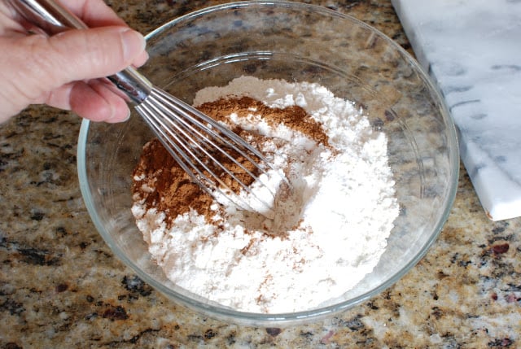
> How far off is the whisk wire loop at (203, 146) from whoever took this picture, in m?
0.478 m from the camera.
